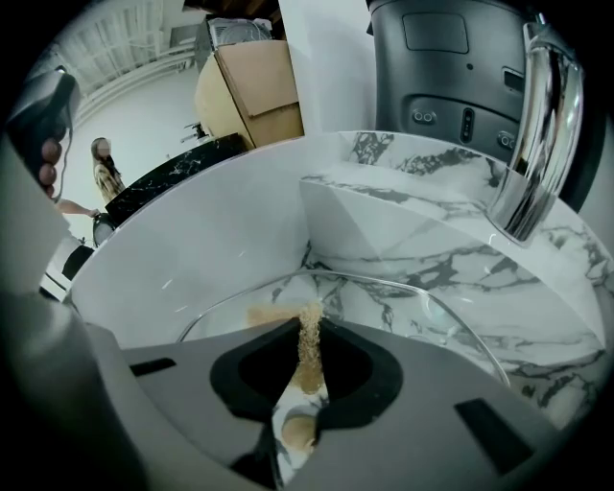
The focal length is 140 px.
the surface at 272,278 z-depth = 7.6 inches
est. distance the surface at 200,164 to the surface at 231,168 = 17.9 inches
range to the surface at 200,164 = 14.7 inches
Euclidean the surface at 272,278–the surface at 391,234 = 6.0 inches
